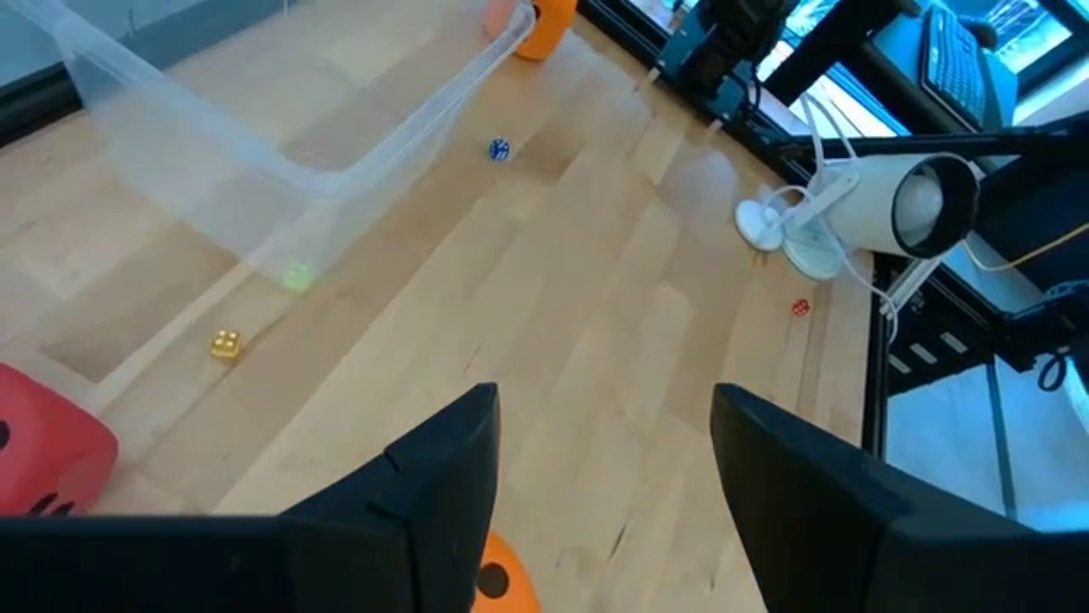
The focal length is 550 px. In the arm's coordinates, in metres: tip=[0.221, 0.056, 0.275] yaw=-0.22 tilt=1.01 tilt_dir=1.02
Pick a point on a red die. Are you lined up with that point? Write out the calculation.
Red die: pixel (43, 450)
Spot straight below the gripper: (347, 584)
Error right in the picture ≈ -0.144 m
Error up in the picture ≈ 0.032 m
Picture right, in the arm's axes = (cos(yaw), sin(yaw)) = (cos(-0.22), sin(-0.22)) = (0.976, -0.218)
Picture up, in the arm's axes = (-sin(yaw), cos(yaw)) = (0.218, 0.976)
Move = error right × picture right + error up × picture up = -0.144 × (0.976, -0.218) + 0.032 × (0.218, 0.976) = (-0.134, 0.063) m
New position = tip + move = (0.221, 0.056) + (-0.134, 0.063) = (0.087, 0.119) m
Length of the move = √((-0.134)² + 0.063²) = 0.148 m
Lined up (within 0.02 m)? 0.148 ≥ 0.02, so no
